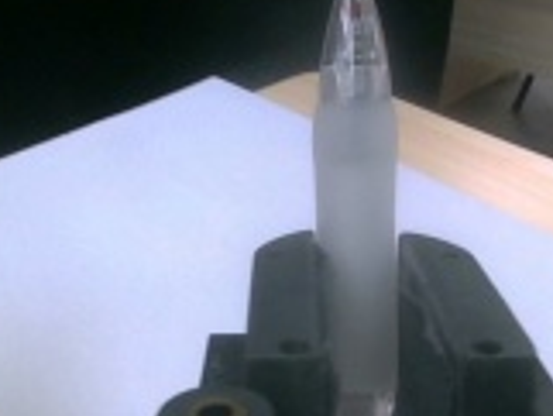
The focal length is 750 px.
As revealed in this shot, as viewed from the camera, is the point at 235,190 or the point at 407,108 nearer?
the point at 235,190

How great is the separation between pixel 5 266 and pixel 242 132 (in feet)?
0.582

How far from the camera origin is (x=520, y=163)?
18.81 inches

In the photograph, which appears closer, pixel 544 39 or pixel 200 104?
pixel 200 104

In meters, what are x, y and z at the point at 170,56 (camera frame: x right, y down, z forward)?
(-0.125, -0.177, 0.893)

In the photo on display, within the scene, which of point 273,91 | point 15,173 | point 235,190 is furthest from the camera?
point 273,91

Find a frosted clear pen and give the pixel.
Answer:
[355,166]

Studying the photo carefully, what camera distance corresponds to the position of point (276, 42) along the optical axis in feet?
3.309

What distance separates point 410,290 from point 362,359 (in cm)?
1.0

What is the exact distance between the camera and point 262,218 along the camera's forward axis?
40.3 centimetres

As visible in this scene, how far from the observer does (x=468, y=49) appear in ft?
5.556

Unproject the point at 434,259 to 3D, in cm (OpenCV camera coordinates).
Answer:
(2.0, 0.6, 9.3)

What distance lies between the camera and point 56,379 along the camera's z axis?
31.1 centimetres

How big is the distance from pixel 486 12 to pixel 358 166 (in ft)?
5.412

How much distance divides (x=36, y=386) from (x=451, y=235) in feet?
0.692

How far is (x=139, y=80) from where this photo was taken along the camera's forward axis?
87.5cm

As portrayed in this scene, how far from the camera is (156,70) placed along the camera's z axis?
0.885 meters

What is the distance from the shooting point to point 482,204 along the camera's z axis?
0.402 metres
